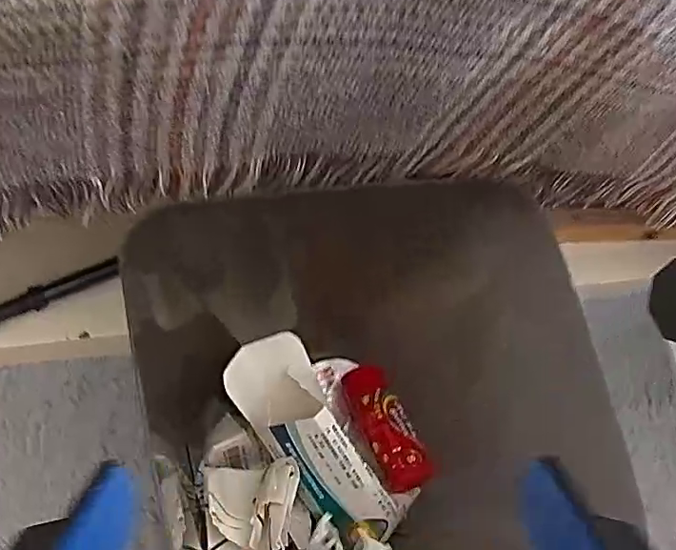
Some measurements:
<question>how far away is the grey bin seen at (507, 365) from the camera in this shot
[centimeters] Leave out the unit.</question>
<answer>30</answer>
<question>how far away is point (383, 74) from the camera in this shot
[centimeters] Leave out the unit.</question>
<answer>18</answer>
<question>how far away is point (179, 275) from the camera in this shot
[centimeters] Leave out the unit.</question>
<answer>21</answer>
<question>how far away is point (525, 33) from the camera in this shot
[centimeters] Leave out the unit.</question>
<answer>16</answer>
<question>how far away is point (51, 238) from the camera in this shot
[centimeters] Leave out the unit.</question>
<answer>37</answer>
<question>how far away is point (107, 386) from the camera in this shot
[centimeters] Leave out the unit.</question>
<answer>39</answer>
<question>Nearer to camera: point (669, 521), or point (130, 118)?</question>
<answer>point (130, 118)</answer>
